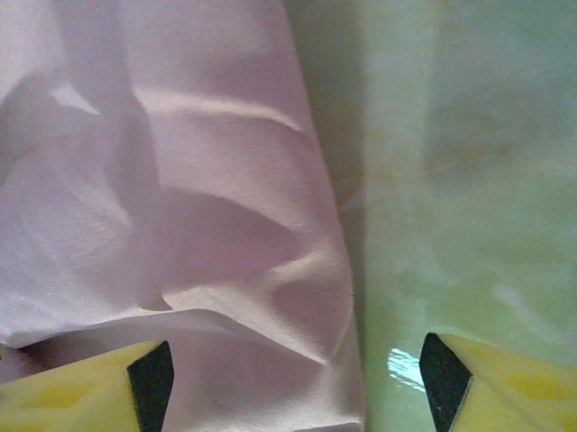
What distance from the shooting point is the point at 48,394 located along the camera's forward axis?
6.9 cm

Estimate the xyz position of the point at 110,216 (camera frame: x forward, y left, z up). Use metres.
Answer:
(0.121, 0.062, 0.000)

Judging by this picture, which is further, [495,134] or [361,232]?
[361,232]

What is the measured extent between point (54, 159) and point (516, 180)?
0.150 meters

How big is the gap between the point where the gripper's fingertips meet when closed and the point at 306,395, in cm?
3.1

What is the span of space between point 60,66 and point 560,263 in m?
0.166

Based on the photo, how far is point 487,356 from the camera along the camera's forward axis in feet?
0.246

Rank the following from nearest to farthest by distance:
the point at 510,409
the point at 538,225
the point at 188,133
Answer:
the point at 510,409 → the point at 538,225 → the point at 188,133

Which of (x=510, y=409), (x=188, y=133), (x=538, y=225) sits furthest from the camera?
(x=188, y=133)

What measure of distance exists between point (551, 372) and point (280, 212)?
0.072m

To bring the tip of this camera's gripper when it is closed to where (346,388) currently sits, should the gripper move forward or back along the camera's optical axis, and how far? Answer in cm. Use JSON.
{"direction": "forward", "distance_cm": 1.9}

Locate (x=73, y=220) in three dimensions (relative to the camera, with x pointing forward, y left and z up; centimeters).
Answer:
(12.5, 7.8, -0.2)

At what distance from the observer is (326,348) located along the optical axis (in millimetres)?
107

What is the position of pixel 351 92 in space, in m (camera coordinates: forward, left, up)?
(0.101, -0.017, 0.036)

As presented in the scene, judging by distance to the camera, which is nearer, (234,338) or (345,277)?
(345,277)

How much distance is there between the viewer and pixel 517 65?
8.2 centimetres

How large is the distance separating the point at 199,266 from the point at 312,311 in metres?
0.037

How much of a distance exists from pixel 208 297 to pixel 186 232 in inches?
0.84

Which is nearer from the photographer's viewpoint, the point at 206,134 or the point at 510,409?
the point at 510,409

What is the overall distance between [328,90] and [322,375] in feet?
0.291

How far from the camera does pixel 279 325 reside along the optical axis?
4.15 inches

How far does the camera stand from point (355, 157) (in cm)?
10.4

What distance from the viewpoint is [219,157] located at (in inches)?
4.14

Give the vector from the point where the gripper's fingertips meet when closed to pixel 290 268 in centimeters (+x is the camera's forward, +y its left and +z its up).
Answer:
(1.1, 0.2, 2.1)

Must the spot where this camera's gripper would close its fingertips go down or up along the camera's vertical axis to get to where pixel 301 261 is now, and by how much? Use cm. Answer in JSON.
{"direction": "up", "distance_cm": 2.3}

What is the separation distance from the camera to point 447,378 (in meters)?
0.079

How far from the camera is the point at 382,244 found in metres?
0.106
